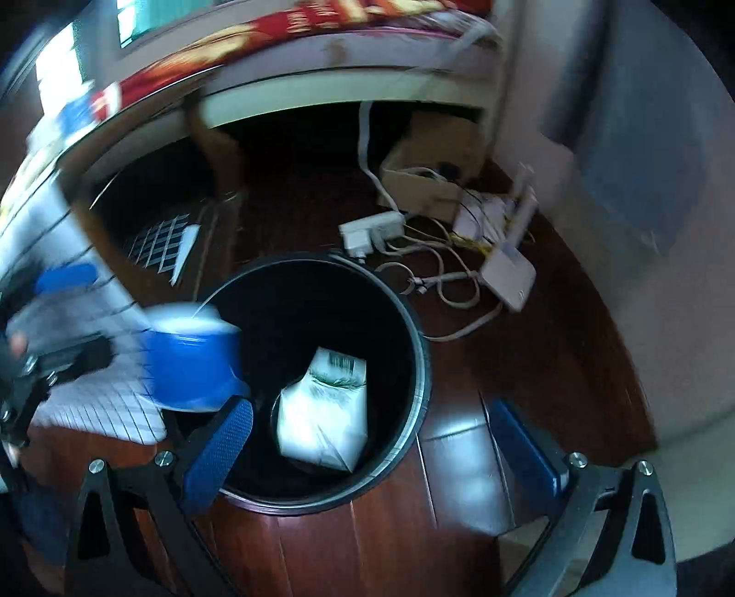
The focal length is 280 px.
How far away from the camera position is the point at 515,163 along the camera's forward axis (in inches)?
25.37

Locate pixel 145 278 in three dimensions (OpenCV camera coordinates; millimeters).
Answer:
(-269, -46, 256)

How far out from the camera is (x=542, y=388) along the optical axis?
1.453ft

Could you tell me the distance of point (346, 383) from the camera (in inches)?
12.50

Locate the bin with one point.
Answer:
(421, 358)

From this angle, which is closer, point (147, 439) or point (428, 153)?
point (147, 439)

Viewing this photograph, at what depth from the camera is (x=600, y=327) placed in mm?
455

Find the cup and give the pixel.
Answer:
(193, 363)

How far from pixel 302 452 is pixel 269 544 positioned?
21.0 centimetres

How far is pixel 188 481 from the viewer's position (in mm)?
57

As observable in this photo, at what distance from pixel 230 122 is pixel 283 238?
0.378 metres

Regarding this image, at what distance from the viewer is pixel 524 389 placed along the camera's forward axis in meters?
0.444

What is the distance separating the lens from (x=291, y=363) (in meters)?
0.420

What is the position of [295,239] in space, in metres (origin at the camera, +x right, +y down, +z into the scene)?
(-0.183, -0.188, 0.650)

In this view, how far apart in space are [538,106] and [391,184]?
1.497 feet

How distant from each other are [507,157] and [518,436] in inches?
33.78

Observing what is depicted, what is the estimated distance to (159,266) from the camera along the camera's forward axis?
0.494 metres

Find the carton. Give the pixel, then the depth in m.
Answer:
(326, 413), 0.302 m

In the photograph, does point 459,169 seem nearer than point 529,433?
No
